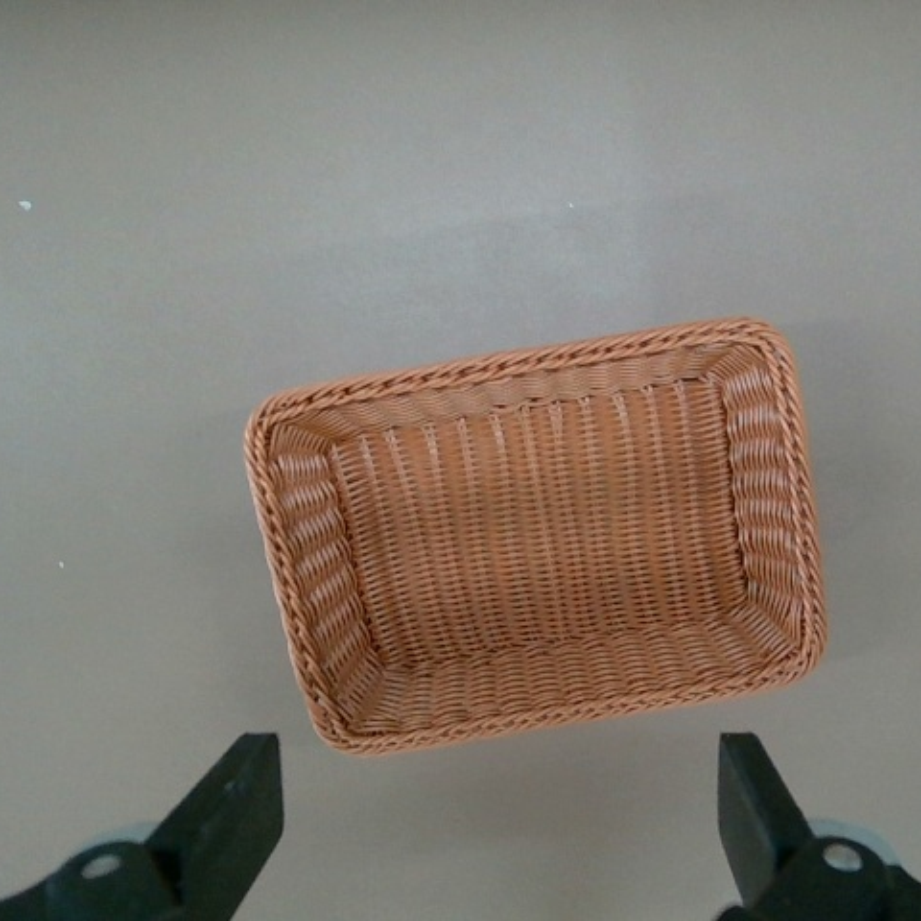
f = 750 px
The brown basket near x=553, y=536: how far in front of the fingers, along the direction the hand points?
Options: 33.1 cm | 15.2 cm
33.1 cm
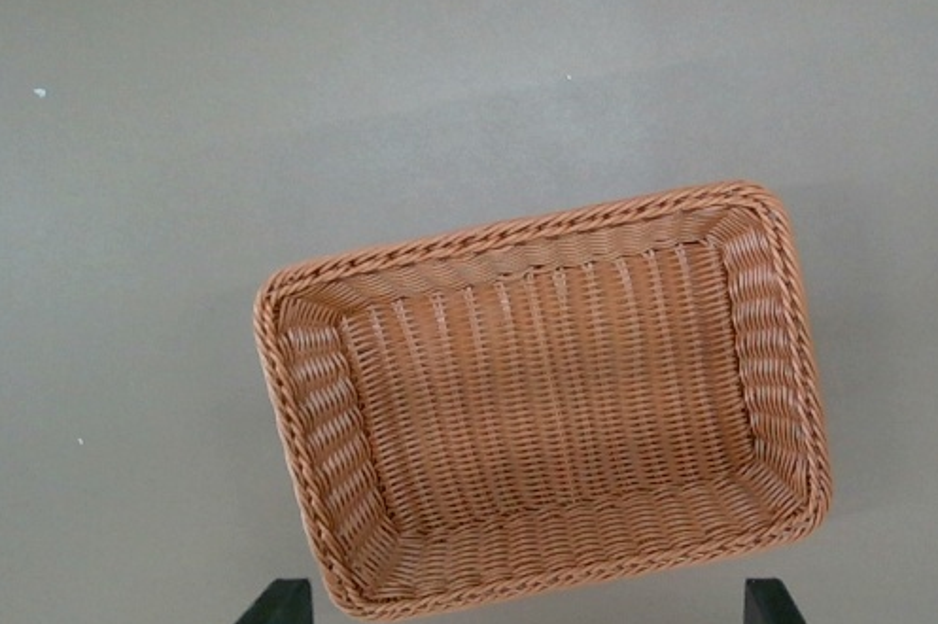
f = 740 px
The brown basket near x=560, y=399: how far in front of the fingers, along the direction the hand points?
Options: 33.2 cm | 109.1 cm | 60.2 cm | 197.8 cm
33.2 cm
